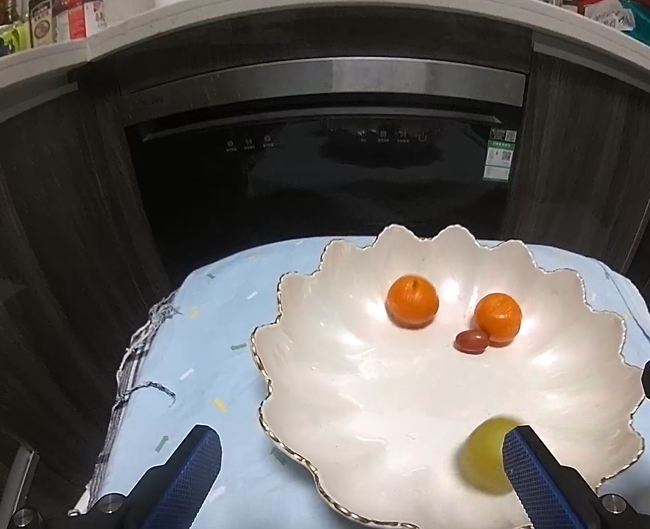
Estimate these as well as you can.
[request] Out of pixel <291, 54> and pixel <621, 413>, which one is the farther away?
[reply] pixel <291, 54>
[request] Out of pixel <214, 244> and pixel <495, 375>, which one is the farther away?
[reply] pixel <214, 244>
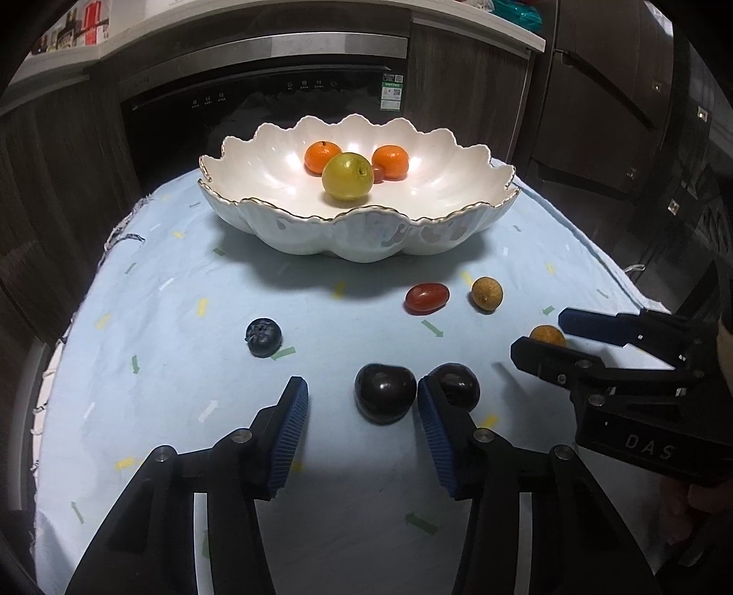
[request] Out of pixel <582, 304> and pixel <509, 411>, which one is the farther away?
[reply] pixel <582, 304>
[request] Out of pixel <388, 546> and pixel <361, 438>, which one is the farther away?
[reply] pixel <361, 438>
